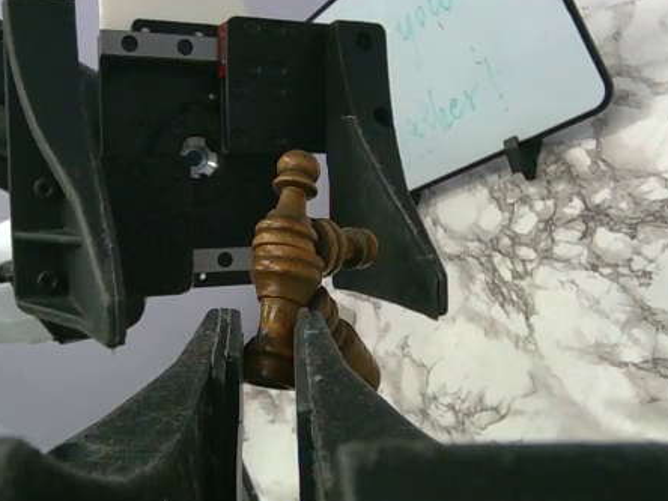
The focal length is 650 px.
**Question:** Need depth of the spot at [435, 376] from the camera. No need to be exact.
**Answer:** Its depth is about 55 cm.

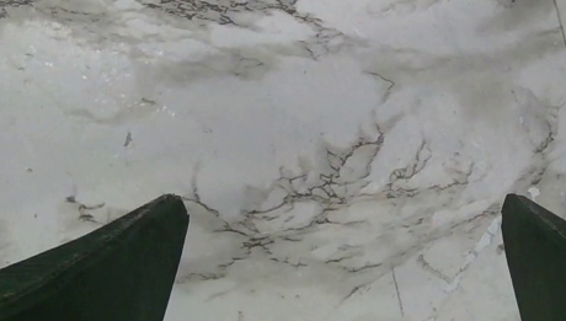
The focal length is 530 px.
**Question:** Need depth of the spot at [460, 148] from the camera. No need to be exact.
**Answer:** Its depth is about 28 cm.

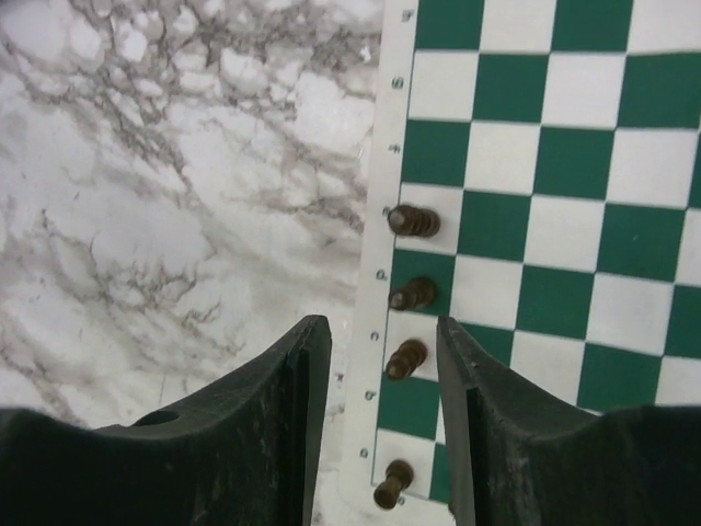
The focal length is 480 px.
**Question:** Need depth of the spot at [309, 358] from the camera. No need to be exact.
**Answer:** Its depth is about 11 cm.

